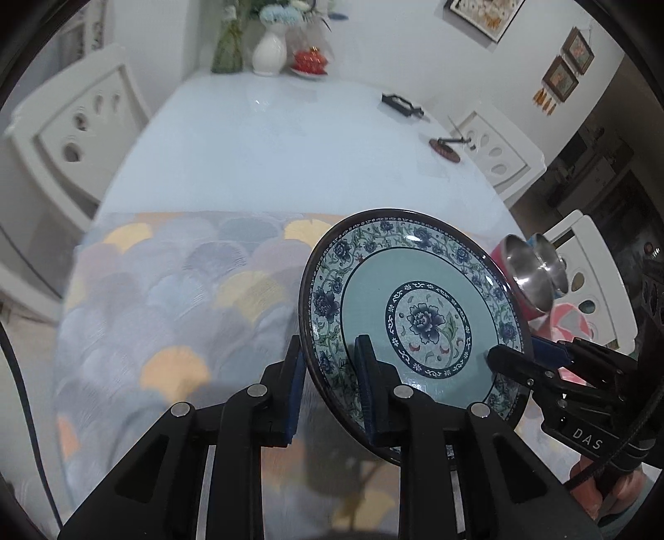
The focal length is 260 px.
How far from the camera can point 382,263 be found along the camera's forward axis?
0.525 ft

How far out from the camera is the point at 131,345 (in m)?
0.151

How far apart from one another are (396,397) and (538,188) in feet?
15.556

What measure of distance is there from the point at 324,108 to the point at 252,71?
30.4 centimetres

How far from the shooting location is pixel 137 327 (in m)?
0.159

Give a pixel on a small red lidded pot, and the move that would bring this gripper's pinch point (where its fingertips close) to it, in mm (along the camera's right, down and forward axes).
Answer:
[310, 60], offset (-50, -631, 383)

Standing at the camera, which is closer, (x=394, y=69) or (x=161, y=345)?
(x=161, y=345)

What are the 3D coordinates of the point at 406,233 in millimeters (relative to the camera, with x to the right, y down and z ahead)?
(55, -31, 175)

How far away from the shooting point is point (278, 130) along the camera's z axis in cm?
36.4

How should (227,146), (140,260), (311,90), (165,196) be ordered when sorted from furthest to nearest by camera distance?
1. (311,90)
2. (227,146)
3. (165,196)
4. (140,260)

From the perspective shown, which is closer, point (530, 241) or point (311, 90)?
point (530, 241)

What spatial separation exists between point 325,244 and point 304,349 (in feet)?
0.200

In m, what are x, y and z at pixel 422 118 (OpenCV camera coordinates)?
(0.293, -0.496, 0.645)

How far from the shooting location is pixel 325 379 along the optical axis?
0.356 ft

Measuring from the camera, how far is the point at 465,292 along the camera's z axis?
0.173m

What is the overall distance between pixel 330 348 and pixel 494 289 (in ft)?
0.476

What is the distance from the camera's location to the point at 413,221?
0.177 metres

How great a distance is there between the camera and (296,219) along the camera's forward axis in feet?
0.854
